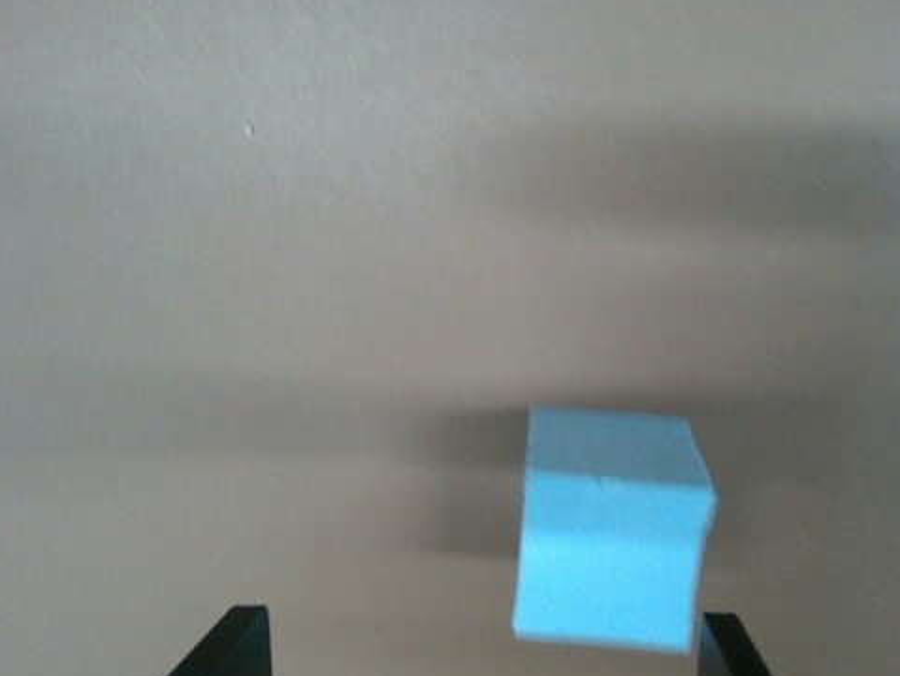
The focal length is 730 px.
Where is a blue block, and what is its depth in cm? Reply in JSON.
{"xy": [609, 526], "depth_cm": 22.0}
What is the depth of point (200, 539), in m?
0.299
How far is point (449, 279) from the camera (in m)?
0.263
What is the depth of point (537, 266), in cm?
26.0
